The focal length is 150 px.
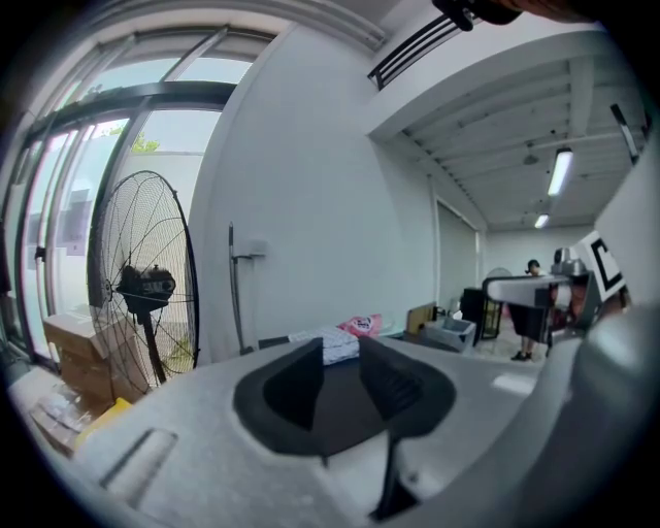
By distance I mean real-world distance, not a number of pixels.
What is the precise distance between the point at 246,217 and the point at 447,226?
9.617ft

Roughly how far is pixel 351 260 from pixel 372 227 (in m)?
0.340

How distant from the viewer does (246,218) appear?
0.749 metres

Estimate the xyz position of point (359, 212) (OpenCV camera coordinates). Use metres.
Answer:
(0.176, -0.366, 1.128)

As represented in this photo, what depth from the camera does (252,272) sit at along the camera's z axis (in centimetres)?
76.6

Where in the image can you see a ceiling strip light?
[561, 170]

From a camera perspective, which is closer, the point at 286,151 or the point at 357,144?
the point at 286,151

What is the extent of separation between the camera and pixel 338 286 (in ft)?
3.396

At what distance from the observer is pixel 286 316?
0.853 meters

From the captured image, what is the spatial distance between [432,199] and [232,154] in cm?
215.9

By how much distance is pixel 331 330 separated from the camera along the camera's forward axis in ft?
1.977

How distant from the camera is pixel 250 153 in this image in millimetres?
733

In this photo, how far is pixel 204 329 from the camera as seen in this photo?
2.005ft

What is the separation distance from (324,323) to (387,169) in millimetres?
1441

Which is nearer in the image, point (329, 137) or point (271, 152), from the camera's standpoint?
point (271, 152)

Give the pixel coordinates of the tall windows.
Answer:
(73, 207)

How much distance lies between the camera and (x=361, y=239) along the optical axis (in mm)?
1137

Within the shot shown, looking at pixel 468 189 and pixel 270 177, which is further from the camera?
pixel 468 189

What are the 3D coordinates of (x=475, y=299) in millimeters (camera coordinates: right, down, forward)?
(2487, 676, 2170)
